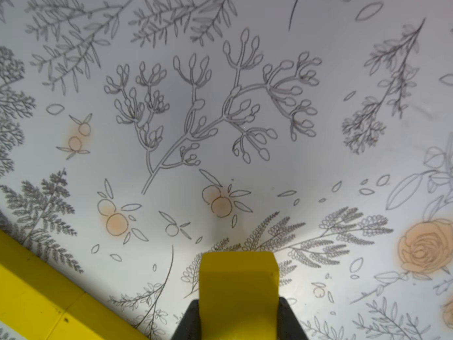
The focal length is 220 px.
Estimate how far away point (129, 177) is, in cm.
11.5
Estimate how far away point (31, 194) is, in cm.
12.0
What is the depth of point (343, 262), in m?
0.116
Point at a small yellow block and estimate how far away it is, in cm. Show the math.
Position in the image: (238, 279)
Edge pixels: (200, 316), (277, 316)
Apparent size = 277 − 200 = 77 px
Real size ≈ 2.9 cm
Depth = focal length × real size ÷ apparent size = 220 × 2.9 ÷ 77 = 8.3 cm
